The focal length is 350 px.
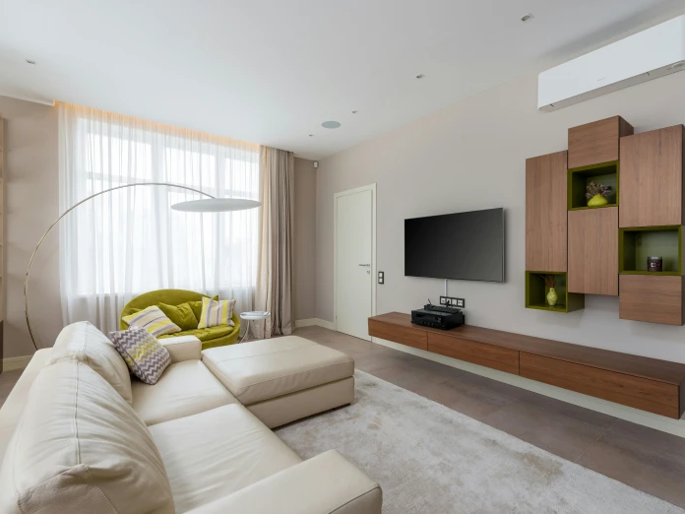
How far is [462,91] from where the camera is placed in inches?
138

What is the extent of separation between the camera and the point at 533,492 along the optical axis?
1.78 metres

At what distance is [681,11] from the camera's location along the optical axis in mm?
2308

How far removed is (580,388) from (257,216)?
441cm

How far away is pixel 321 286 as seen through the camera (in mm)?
6005

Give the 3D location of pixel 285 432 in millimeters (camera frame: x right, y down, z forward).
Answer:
(-386, 1203, 2401)

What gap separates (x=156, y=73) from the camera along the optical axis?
127 inches

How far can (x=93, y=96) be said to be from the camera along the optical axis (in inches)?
145

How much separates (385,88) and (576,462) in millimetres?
3344

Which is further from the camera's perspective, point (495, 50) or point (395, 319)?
point (395, 319)

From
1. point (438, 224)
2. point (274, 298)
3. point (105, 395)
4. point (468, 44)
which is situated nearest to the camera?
point (105, 395)

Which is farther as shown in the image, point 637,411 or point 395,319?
point 395,319

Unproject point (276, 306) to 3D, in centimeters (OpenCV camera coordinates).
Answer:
(-103, 77, 545)

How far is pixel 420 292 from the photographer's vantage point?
13.8ft

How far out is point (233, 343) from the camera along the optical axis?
4.15 m

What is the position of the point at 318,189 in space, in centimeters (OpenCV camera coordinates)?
(-42, -117, 609)

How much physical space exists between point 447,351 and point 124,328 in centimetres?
342

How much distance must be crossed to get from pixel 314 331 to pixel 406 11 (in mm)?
4399

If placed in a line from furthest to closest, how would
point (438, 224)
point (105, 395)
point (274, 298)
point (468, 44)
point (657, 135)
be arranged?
1. point (274, 298)
2. point (438, 224)
3. point (468, 44)
4. point (657, 135)
5. point (105, 395)

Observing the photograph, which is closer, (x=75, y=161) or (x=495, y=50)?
(x=495, y=50)

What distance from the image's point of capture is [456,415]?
2635 millimetres

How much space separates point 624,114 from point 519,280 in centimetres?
152

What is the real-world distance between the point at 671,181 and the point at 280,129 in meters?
3.96
